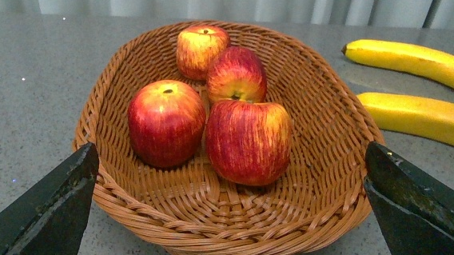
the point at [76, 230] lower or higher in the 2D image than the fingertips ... lower
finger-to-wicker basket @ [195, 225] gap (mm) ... 83
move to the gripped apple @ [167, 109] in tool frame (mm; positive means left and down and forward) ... (33, 79, 133)
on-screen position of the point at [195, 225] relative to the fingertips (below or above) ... below
